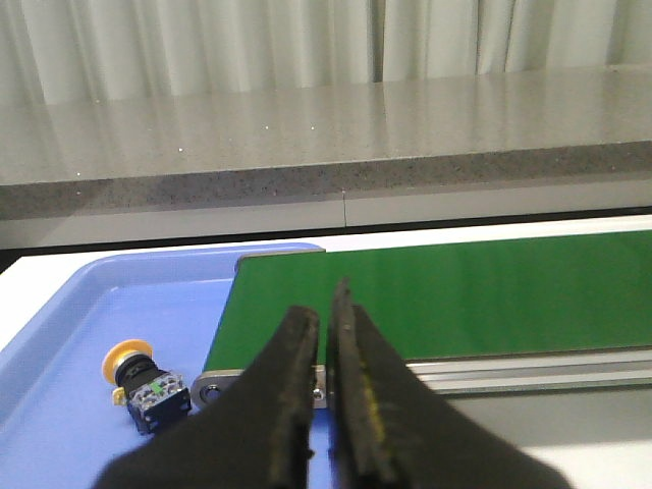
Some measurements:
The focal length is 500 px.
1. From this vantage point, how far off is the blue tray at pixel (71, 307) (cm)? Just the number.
47.7
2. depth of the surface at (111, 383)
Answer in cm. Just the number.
38.4
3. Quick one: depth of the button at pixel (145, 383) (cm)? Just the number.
35.5
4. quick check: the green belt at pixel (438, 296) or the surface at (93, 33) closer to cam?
green belt at pixel (438, 296)
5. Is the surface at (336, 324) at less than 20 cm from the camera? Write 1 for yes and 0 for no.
1
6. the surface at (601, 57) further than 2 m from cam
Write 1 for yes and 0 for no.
0
